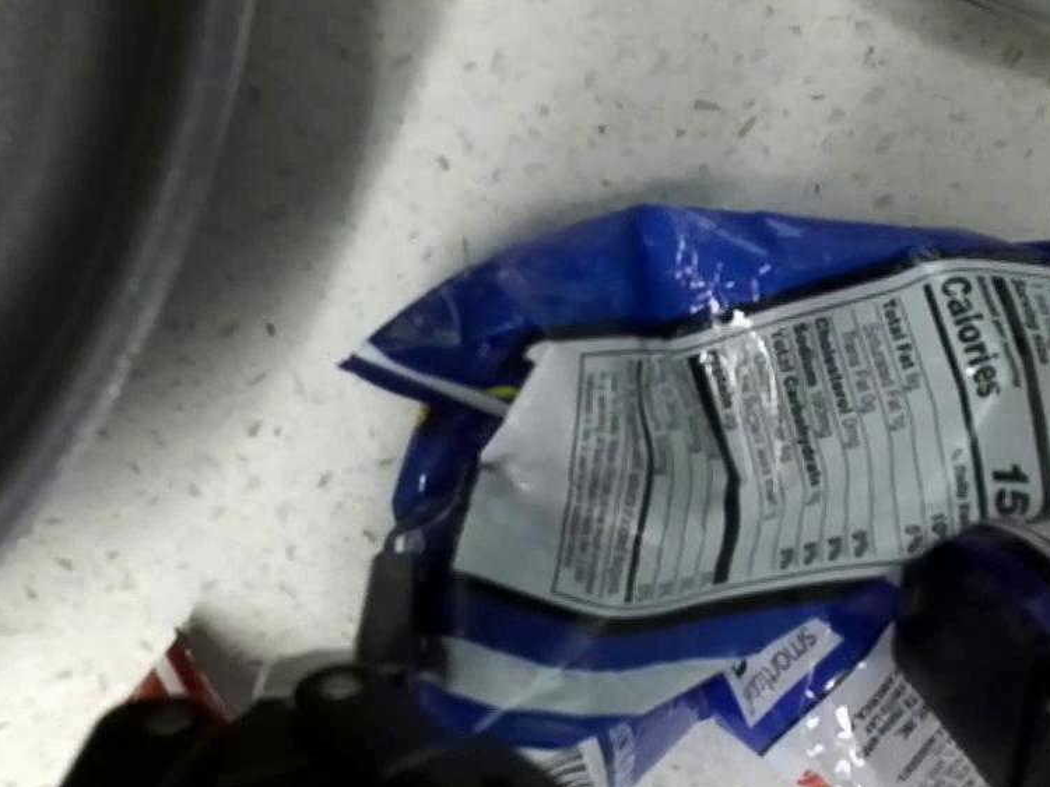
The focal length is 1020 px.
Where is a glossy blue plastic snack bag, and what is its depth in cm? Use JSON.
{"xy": [758, 466], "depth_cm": 15.0}
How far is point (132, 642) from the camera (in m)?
0.188
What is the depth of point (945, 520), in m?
0.148
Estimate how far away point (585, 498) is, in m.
0.149
